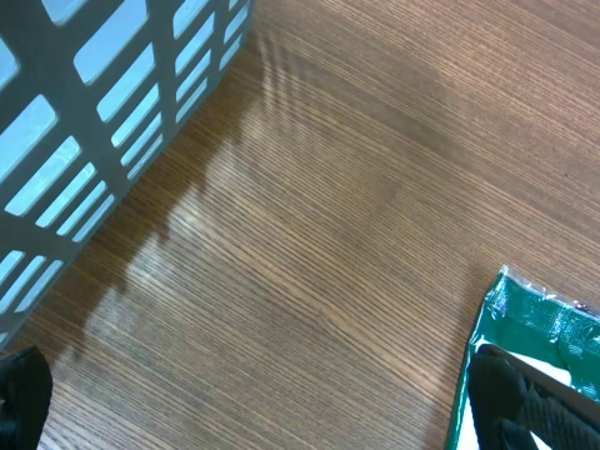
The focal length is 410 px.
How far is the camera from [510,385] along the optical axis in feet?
0.26

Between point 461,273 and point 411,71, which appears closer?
point 461,273

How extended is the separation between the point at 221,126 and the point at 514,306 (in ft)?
0.68

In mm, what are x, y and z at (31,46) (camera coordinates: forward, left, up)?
(71, 50, 34)

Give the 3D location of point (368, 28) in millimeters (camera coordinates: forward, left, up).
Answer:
(283, -46, 135)

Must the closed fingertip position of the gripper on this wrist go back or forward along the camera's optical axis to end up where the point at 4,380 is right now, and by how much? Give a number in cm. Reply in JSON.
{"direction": "back", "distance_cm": 2.3}

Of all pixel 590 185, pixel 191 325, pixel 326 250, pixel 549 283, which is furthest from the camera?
pixel 590 185

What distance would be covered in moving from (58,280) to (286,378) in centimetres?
13.4

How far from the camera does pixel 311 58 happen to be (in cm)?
27.0

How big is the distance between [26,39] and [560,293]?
29.4cm

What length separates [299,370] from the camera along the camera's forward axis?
0.22m

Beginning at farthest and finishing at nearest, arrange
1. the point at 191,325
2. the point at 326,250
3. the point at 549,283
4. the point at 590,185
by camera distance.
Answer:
the point at 590,185
the point at 549,283
the point at 326,250
the point at 191,325

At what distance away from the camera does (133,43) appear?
0.11 metres

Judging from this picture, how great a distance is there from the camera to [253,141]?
248mm

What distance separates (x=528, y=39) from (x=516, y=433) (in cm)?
31.0

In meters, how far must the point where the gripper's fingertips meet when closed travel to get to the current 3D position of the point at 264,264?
0.14

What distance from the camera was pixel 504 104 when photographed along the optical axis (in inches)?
11.33

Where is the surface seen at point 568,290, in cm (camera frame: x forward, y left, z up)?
(26.4, -16.4, -4.0)

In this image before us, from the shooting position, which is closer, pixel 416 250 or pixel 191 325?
pixel 191 325

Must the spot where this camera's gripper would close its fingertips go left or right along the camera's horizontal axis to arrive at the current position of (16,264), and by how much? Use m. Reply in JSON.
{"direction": "left", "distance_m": 0.084}

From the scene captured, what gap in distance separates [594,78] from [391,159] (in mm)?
169

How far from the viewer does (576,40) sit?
31.2 cm

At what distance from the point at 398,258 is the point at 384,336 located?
4.7cm

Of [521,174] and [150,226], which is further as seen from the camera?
[521,174]

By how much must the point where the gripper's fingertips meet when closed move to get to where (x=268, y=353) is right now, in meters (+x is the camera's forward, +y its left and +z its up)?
(0.127, 0.008, -0.036)

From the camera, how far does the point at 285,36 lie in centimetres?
27.0

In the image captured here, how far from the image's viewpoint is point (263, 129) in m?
0.25
